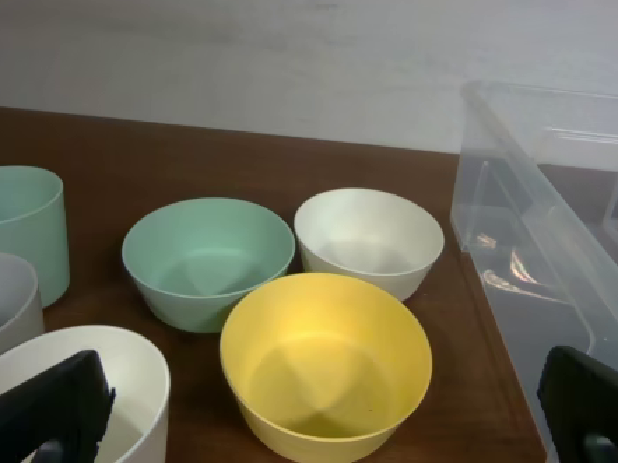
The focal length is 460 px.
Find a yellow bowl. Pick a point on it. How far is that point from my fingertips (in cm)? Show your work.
Where the fingertips would meet: pixel (325, 373), depth ≈ 9.5 cm
Yellow bowl: pixel (323, 342), depth ≈ 30.7 cm
Forward = object depth − fingertip depth = 30.7 − 9.5 = 21.2 cm
Right of the fingertips ≈ -0.4 cm
Down from the fingertips ≈ 5.4 cm
Total distance = √(forward² + right² + down²) = √(21.2² + (-0.4)² + 5.4²) = 21.9 cm
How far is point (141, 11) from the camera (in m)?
0.546
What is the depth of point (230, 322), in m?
0.257
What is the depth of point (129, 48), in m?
0.569
